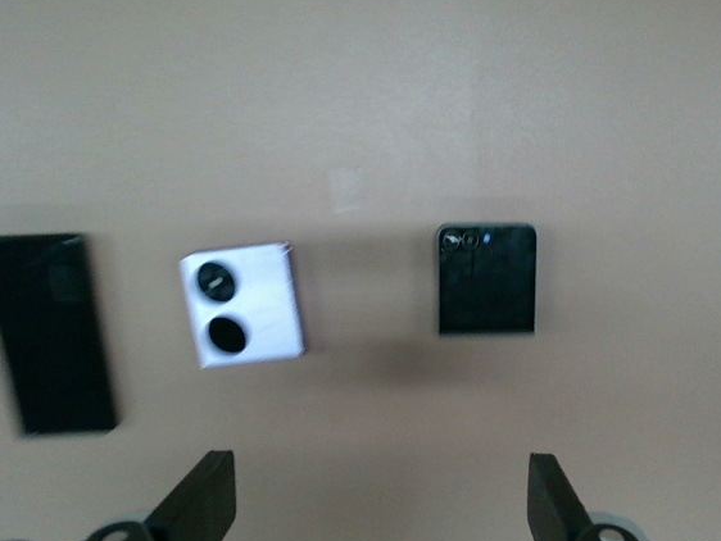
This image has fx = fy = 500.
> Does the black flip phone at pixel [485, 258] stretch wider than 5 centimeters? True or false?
true
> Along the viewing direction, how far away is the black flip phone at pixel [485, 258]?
About 35.9 centimeters from the camera.
